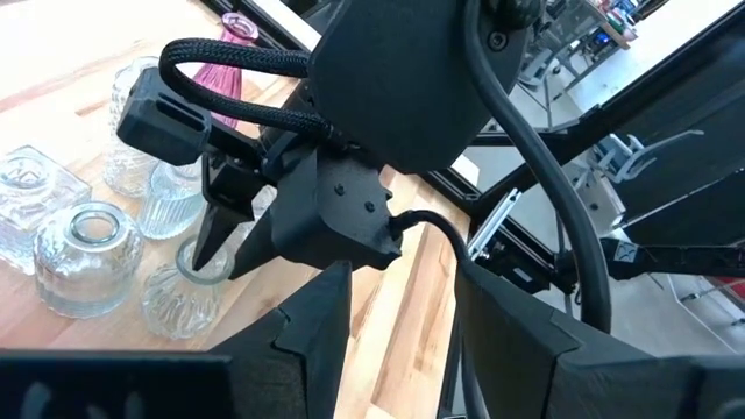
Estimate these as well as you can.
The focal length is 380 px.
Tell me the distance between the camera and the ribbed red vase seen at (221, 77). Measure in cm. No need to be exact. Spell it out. thirty-nine centimetres
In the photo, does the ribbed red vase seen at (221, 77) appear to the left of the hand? yep
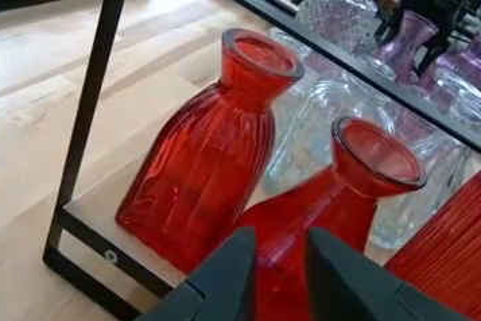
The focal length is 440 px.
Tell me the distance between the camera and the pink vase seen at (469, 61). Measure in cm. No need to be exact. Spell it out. forty centimetres
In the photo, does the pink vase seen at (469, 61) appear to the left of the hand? nope
